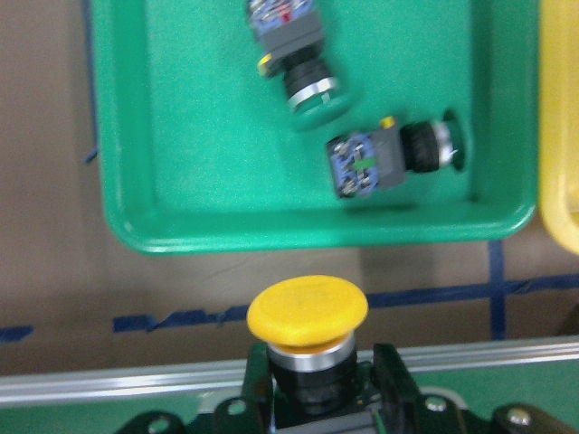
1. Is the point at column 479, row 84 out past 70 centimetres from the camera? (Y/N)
N
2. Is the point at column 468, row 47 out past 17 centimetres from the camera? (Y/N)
Y
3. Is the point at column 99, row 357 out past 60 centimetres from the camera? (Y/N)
N
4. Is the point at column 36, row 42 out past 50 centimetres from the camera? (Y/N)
N
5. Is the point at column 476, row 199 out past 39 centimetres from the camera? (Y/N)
N
